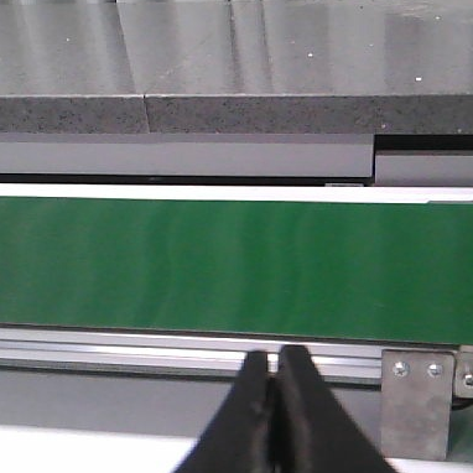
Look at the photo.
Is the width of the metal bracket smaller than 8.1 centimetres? yes
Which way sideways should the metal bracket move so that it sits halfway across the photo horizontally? left
